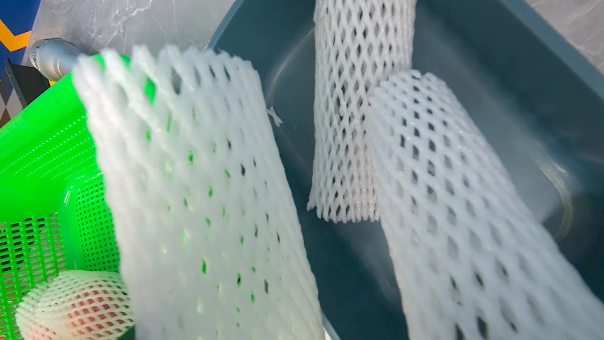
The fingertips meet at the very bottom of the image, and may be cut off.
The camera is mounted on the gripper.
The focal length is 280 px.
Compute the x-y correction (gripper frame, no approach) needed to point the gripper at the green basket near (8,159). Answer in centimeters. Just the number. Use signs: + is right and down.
(-32, 4)
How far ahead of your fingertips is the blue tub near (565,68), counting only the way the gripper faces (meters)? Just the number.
0.05
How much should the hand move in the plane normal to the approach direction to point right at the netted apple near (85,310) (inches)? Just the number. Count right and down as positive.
(-9, 6)
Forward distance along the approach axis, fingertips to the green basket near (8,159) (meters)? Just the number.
0.19
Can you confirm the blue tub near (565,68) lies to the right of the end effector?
yes
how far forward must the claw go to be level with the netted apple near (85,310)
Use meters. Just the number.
0.12
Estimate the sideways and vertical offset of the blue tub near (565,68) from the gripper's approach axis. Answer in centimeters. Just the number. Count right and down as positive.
(10, -7)
